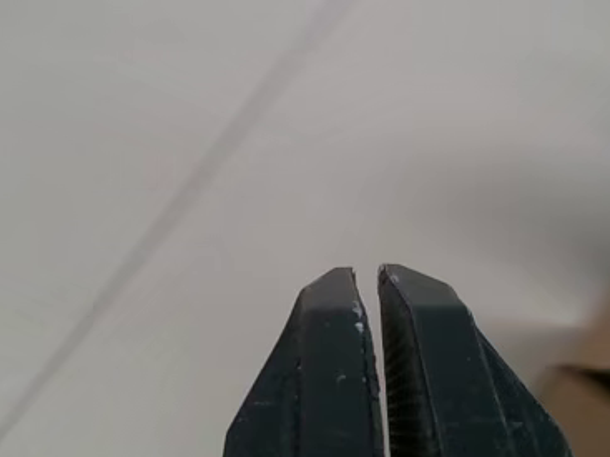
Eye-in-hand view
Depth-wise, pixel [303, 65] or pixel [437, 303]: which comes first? pixel [437, 303]
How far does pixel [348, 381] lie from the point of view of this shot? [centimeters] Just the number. 6.7
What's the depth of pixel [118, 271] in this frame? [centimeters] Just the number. 28.3
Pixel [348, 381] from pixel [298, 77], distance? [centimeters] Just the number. 29.2
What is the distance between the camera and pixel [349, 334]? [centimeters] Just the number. 7.4
